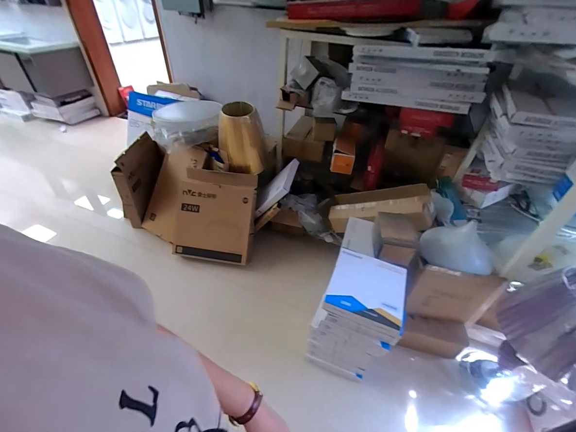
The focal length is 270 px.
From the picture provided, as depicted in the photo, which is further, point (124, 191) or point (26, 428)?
point (124, 191)

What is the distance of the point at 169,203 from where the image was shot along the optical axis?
5.544ft

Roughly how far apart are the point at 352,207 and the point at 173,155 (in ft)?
3.59

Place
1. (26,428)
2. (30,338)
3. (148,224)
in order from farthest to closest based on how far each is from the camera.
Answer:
(148,224), (30,338), (26,428)

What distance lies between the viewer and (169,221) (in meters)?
1.67

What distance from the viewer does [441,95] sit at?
1240 millimetres

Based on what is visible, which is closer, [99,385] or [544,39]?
[99,385]

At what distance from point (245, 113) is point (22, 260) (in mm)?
1410

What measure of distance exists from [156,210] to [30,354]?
66.00 inches

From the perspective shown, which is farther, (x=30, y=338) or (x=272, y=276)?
(x=272, y=276)

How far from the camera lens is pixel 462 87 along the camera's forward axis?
1210 mm

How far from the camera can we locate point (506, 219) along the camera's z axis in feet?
5.14

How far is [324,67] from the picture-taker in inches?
57.76

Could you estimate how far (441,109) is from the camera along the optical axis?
3.976ft

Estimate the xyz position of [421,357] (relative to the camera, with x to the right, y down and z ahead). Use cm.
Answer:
(62.4, 66.0, 126.9)

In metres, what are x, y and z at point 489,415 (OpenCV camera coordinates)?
(0.846, 0.838, 1.141)

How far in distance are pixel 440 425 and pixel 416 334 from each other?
0.34 meters

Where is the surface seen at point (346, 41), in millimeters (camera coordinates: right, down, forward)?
(296, -884, 1375)

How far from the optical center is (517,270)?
101.7cm

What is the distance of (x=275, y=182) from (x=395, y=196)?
0.64 metres

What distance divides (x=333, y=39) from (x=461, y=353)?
163.9cm

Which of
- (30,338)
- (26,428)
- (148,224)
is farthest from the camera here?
(148,224)

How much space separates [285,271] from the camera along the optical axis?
62.80 inches
